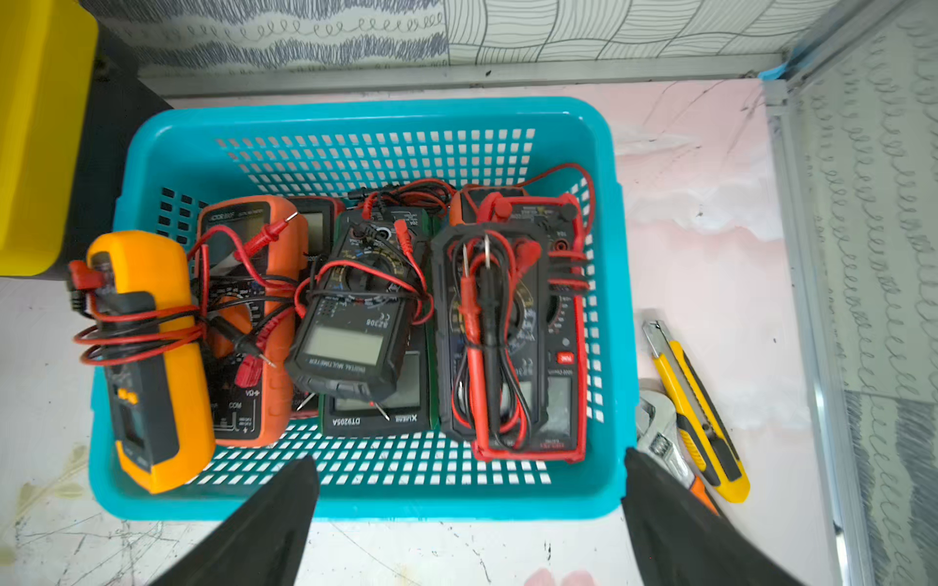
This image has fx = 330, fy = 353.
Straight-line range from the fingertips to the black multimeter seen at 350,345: 13 centimetres.
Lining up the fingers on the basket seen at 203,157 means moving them 21 centimetres to the left and 6 centimetres up.
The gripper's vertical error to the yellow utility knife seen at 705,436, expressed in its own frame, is 15 centimetres down.
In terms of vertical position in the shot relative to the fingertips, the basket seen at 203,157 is further up.
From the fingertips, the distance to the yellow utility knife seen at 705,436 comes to 29 centimetres.
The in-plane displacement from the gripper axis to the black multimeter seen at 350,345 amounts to 7 centimetres to the left and 3 centimetres down.
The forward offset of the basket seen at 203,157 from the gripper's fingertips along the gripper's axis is 21 centimetres.
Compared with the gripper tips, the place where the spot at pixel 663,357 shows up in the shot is higher.
